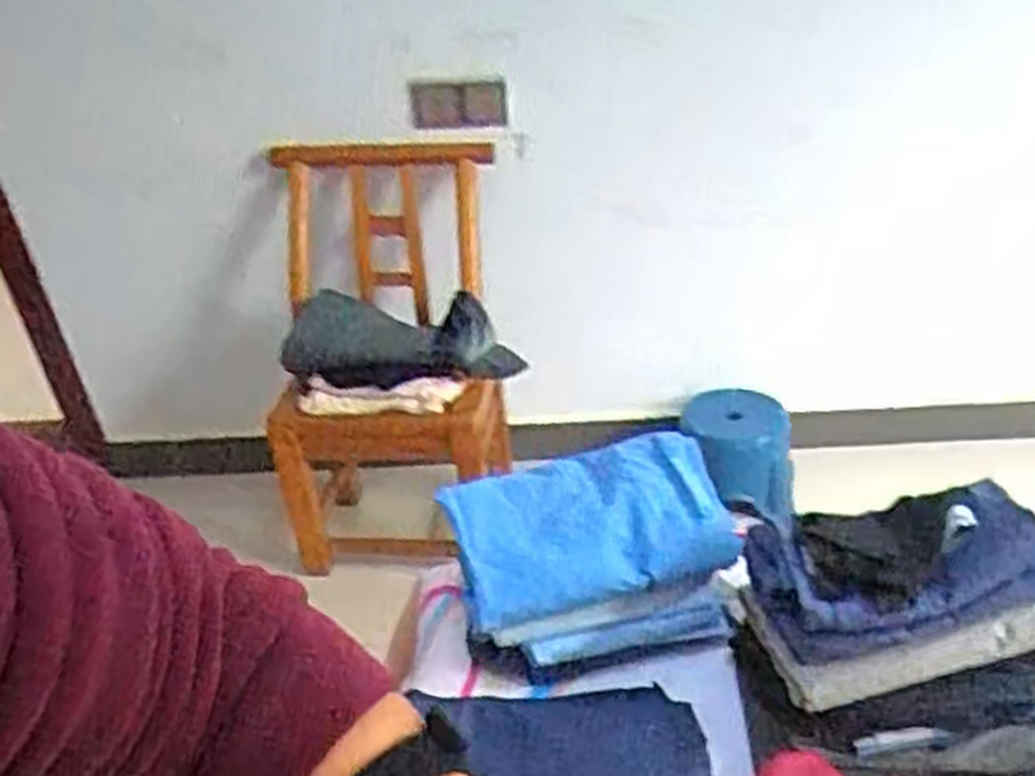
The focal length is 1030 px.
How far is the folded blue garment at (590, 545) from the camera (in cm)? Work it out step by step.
Opposite edges: (460, 563), (717, 495)
Actual size: about 28.1 cm
Size in the image = sqrt((717 - 460)^2 + (563 - 495)^2) = 266 px
Distance from the camera = focal length * actual size / size in the image = 1030 * 28.1 / 266 = 108.8 cm
